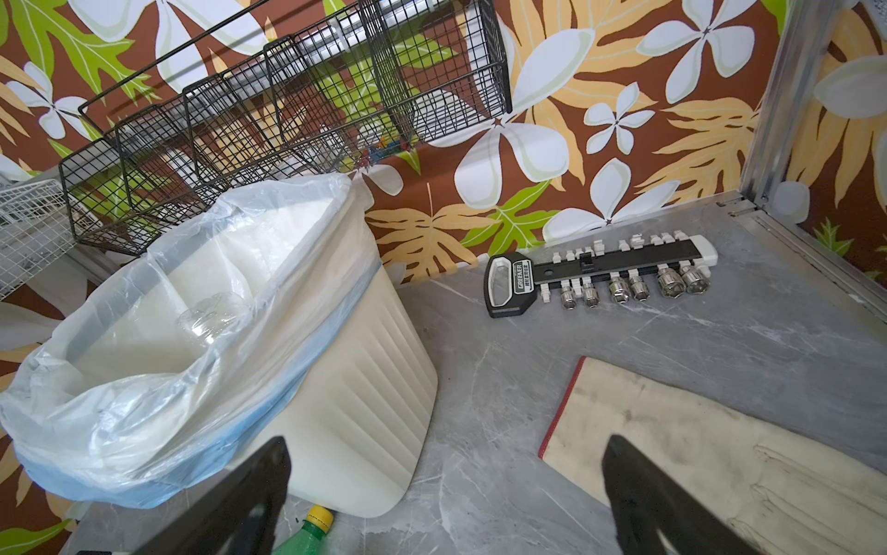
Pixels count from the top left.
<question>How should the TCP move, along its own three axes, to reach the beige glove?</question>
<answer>28.7 cm to the right, 17.1 cm down, 8.0 cm forward</answer>
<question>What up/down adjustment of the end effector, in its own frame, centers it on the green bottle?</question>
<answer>30.4 cm down</answer>
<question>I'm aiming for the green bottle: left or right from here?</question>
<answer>Left</answer>
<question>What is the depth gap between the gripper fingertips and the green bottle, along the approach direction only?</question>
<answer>~14.4 cm</answer>
